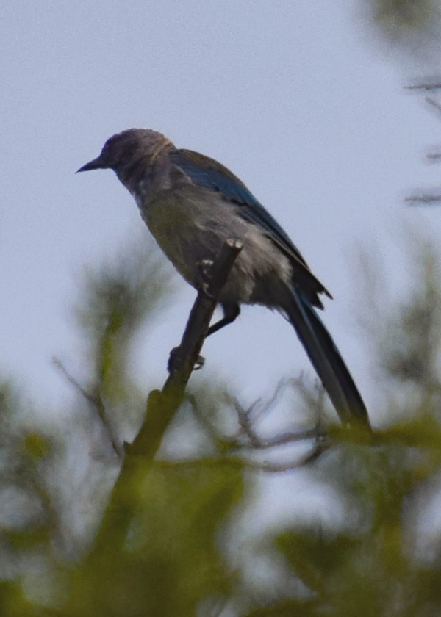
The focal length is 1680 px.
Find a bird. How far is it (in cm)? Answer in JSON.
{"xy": [214, 219], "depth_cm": 113.1}
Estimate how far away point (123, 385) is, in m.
0.754
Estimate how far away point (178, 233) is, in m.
1.113
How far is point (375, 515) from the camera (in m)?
0.590
